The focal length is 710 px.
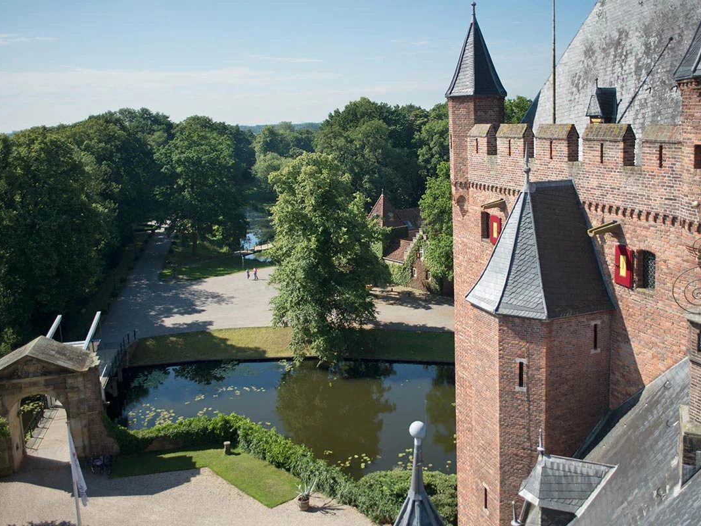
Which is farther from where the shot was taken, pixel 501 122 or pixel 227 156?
pixel 227 156

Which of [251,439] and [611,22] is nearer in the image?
[611,22]

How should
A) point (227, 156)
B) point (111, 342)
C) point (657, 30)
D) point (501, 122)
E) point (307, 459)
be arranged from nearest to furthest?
point (657, 30) < point (501, 122) < point (307, 459) < point (111, 342) < point (227, 156)

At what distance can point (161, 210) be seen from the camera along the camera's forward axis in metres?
65.8

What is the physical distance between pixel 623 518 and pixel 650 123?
27.3 ft

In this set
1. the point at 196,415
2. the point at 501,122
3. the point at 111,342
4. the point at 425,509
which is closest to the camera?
the point at 425,509

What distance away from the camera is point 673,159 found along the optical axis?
1213 cm

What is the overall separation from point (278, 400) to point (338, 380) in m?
3.60

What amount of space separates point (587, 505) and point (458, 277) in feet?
30.0

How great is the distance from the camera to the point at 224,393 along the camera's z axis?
35.1 m

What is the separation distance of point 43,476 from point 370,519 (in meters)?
12.4

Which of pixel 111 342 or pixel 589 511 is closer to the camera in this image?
pixel 589 511

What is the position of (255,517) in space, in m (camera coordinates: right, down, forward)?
(-3.07, 8.24, 23.18)

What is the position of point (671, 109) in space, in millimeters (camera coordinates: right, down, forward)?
(6587, -3152, 14381)

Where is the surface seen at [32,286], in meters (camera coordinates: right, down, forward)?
(-16.93, 1.28, 38.49)

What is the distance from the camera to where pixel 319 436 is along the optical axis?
102 ft

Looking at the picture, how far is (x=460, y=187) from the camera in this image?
19.3m

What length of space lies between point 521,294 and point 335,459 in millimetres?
16970

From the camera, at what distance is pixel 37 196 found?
3940cm

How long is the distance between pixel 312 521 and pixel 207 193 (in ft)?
149

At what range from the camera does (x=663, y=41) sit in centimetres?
1530

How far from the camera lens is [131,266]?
61.7m

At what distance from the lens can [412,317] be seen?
43831 millimetres
